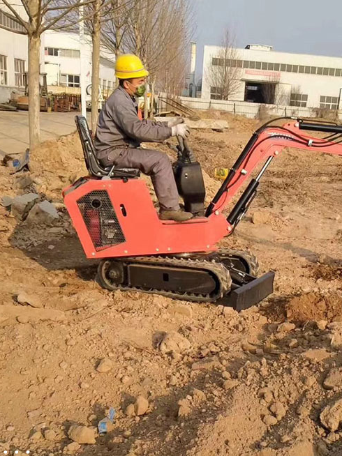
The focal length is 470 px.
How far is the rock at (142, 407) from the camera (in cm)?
318.2
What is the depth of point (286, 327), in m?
4.451
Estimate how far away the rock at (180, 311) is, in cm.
473.0
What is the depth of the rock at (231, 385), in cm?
335.5
